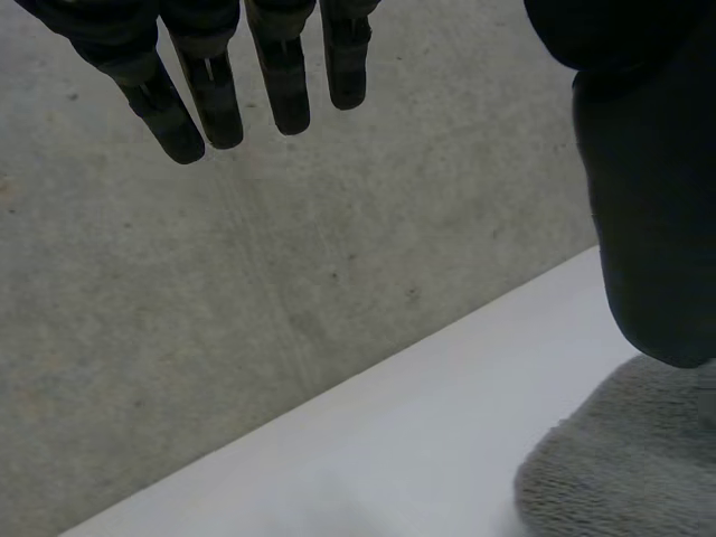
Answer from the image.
The surface at (33, 73): how much farther than the table @ (392, 449)? I need it in mm. -> 112 mm.
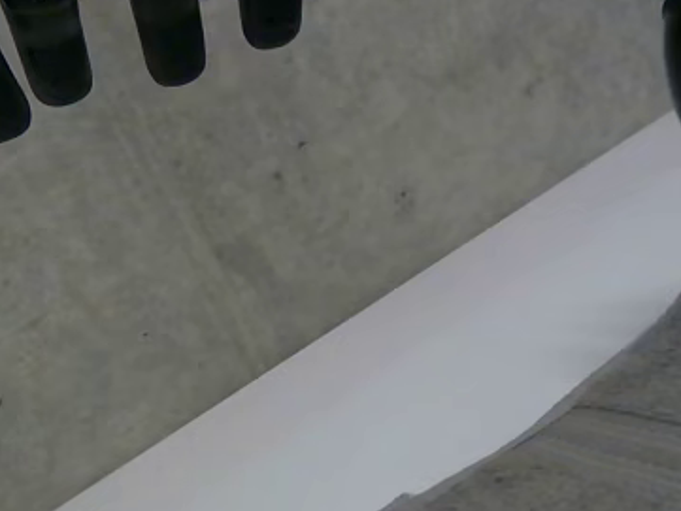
The surface at (531, 36): how much farther than the surface at (217, 72)? I need it in mm. -> 169 mm.
